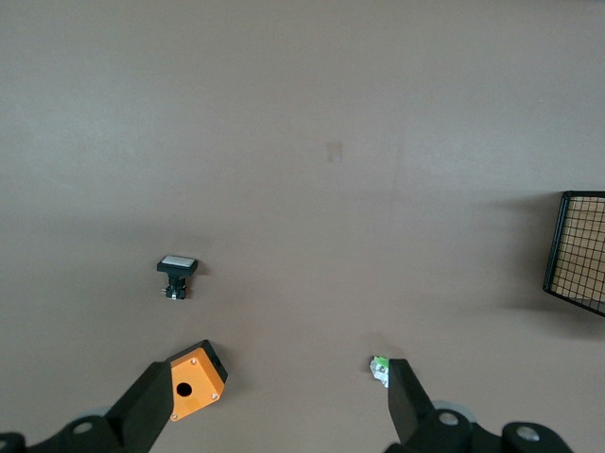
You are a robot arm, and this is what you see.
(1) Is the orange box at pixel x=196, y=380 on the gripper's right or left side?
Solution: That's left.
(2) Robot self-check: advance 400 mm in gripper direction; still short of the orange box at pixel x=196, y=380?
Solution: No.
